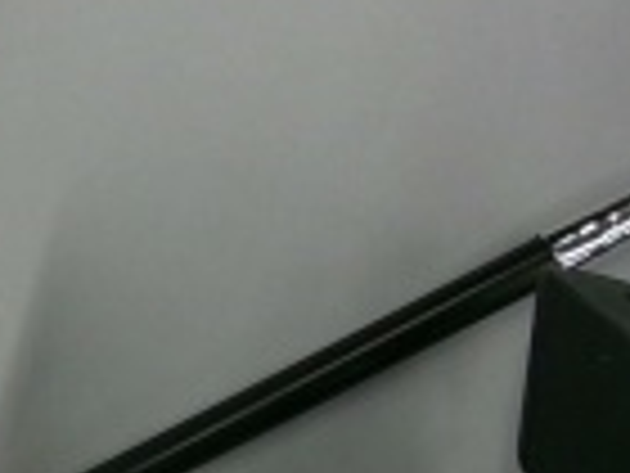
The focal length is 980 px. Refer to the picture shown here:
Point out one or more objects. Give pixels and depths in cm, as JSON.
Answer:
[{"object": "thin black brush", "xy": [294, 389], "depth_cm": 12.1}]

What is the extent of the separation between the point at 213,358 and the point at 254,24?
4.3 centimetres

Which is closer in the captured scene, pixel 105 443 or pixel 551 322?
pixel 551 322

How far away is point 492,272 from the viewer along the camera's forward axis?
0.124 meters

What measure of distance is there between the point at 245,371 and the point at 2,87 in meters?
0.048

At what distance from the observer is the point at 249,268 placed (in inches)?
4.86

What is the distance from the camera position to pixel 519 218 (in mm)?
126

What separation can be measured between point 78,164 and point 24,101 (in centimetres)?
1.1

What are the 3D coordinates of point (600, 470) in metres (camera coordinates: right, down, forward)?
(0.024, 0.020, 0.088)

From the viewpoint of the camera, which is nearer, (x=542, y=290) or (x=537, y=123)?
(x=542, y=290)

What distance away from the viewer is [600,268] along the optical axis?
0.126 m

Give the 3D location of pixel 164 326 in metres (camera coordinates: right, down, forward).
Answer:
(-0.019, 0.011, 0.122)

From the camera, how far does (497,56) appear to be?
12.8 cm

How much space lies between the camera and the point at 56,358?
121 mm

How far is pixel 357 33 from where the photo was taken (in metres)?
0.127

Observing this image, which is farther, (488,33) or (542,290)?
(488,33)

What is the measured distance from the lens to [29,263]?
122mm

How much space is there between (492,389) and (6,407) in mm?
61
